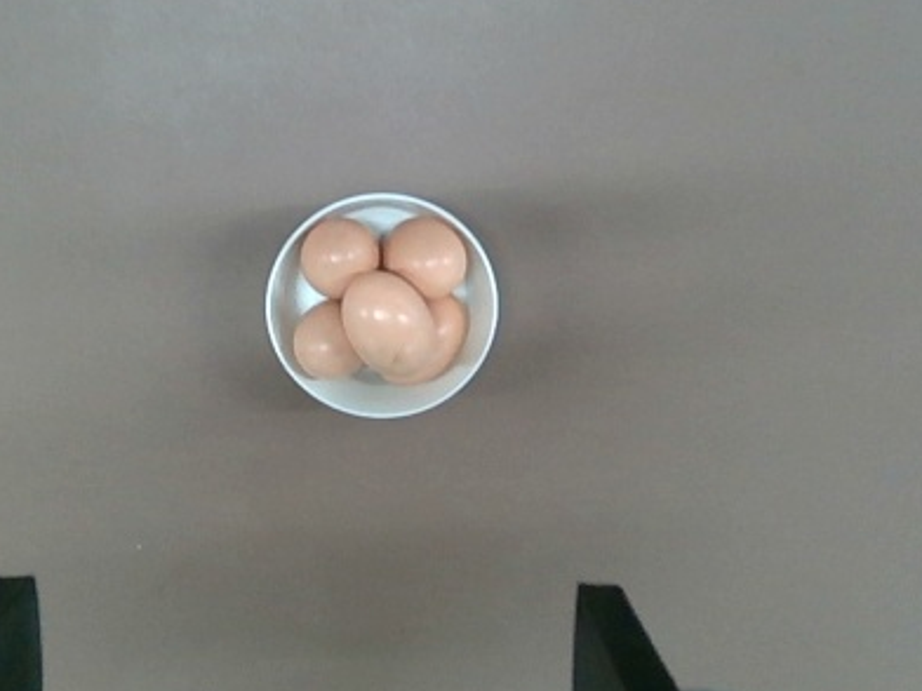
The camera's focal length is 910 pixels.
Comparing the bowl at column 361, row 396 with the brown egg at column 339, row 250, the longer one in reality is the bowl.
The bowl at column 361, row 396 is offset from the brown egg at column 339, row 250, in the camera's directions, by 1.0cm to the right, 7.7cm down and 2.8cm forward.
